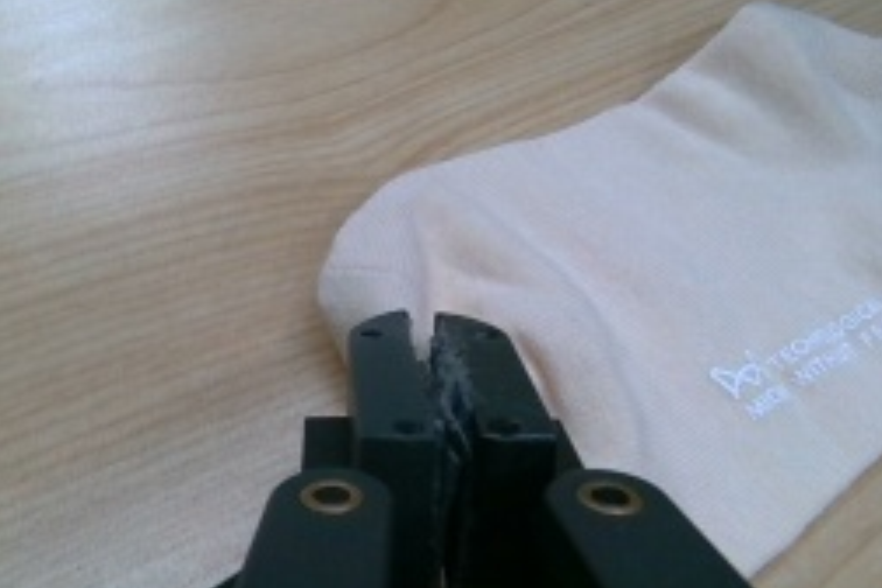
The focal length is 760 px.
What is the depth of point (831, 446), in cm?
12.6
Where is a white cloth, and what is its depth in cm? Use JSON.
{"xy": [757, 260], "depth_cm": 14.0}
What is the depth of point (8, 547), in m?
0.10
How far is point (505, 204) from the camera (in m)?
0.14
